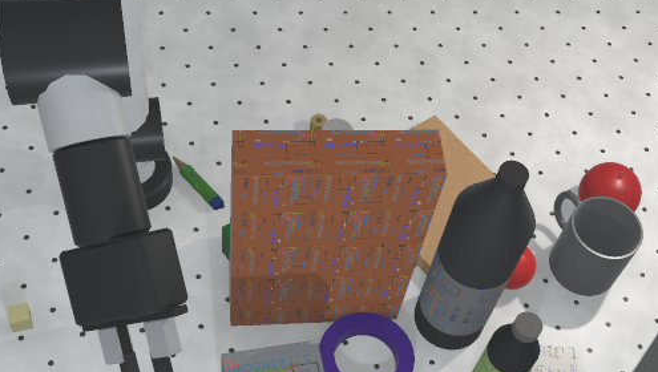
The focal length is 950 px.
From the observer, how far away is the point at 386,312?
1143 mm

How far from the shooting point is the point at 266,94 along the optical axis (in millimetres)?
1342

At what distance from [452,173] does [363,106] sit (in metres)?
0.170

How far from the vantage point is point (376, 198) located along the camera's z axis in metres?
0.932

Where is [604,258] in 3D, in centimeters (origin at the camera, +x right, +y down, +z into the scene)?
(33.2, 8.7, 113.1)

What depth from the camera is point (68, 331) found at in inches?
43.81

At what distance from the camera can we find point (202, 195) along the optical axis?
1.224 metres

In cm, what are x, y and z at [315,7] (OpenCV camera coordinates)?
(-1.9, -26.7, 144.8)

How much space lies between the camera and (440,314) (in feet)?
3.568

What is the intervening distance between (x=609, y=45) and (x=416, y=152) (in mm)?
676

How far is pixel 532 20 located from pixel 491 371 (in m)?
0.657

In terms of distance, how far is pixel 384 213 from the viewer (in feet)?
3.135

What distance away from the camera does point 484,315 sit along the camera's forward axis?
108.3 centimetres

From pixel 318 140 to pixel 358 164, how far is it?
4.6 centimetres

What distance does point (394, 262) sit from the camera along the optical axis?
104.1 centimetres

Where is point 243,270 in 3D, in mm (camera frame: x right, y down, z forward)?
(-91, 91, 1027)
